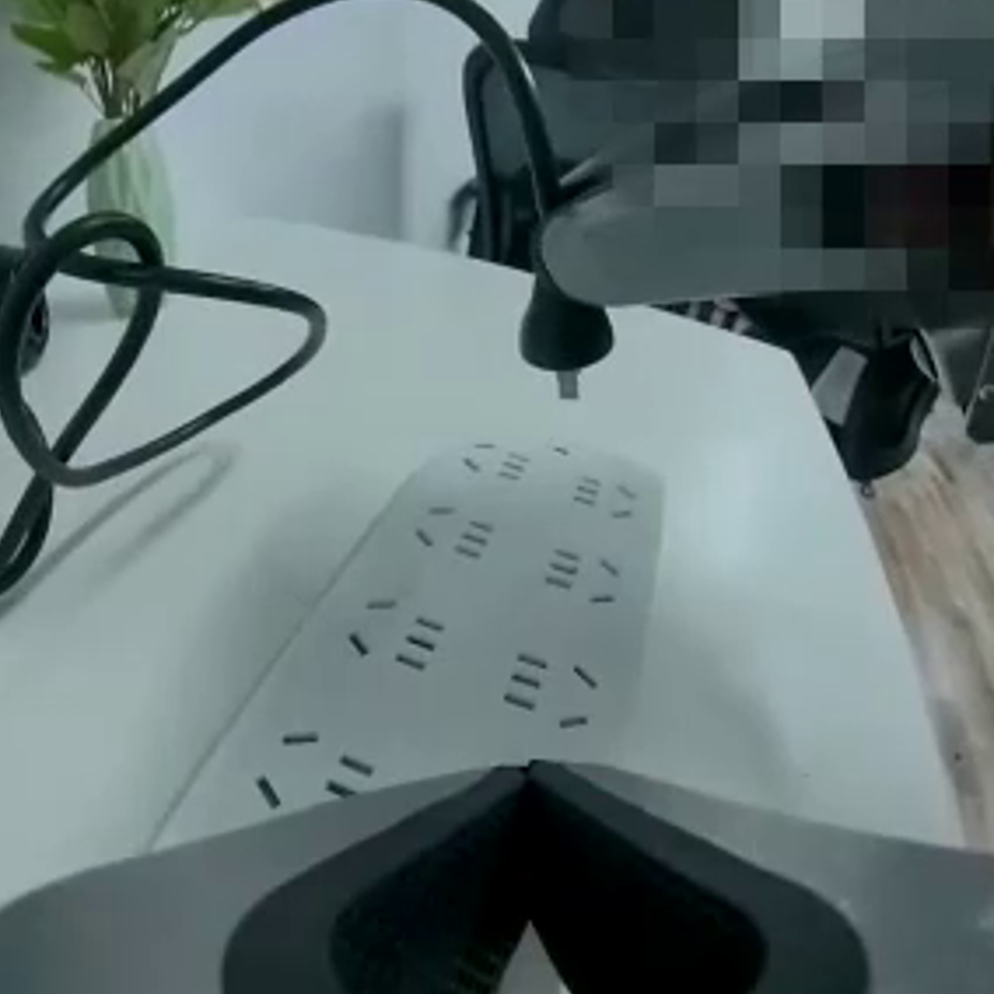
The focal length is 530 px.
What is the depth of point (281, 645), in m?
0.15
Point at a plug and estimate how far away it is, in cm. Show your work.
Pixel: (558, 316)
Endpoints: (525, 313), (610, 345)
Span in the image = sqrt((610 - 525)^2 + (345 - 313)^2) = 91 px
Physical span: about 2.4 cm
Distance from the camera = focal length * physical span / span in the image = 530 * 2.4 / 91 = 14.0 cm
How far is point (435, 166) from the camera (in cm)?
97.6
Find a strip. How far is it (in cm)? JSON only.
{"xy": [460, 610], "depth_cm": 14.4}
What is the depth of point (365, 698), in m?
0.12
